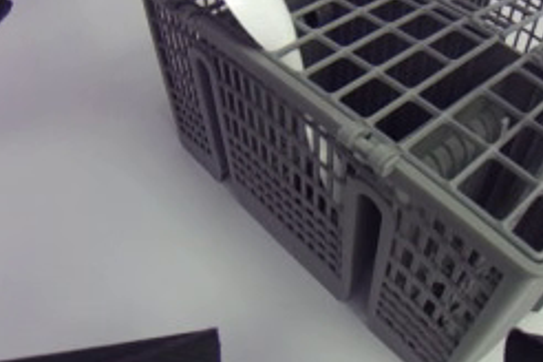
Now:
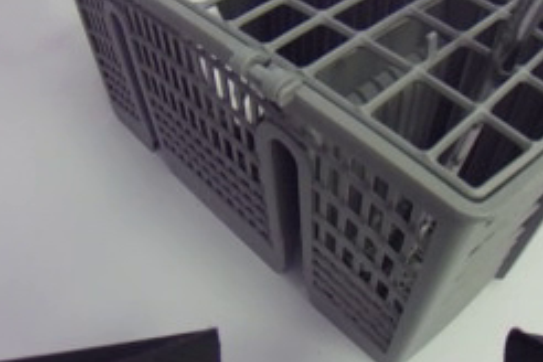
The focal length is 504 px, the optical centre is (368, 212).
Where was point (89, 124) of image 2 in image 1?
[156, 152]
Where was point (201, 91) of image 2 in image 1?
[290, 142]
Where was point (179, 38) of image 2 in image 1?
[275, 97]
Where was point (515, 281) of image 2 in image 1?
out of view
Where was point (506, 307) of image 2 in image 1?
hidden
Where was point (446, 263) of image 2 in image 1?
[507, 306]
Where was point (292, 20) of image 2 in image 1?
[384, 95]
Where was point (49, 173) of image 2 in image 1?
[118, 196]
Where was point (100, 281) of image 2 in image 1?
[172, 301]
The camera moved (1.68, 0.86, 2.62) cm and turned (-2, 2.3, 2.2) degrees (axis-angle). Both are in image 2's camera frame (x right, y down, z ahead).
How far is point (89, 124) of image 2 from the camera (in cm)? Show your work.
Match in image 1: (156, 152)
Lens distortion: too large to triangulate
Estimated depth ≈ 25.2 cm
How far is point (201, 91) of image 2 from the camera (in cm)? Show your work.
Match in image 1: (290, 142)
Lens distortion: too large to triangulate
Estimated depth ≈ 15.1 cm
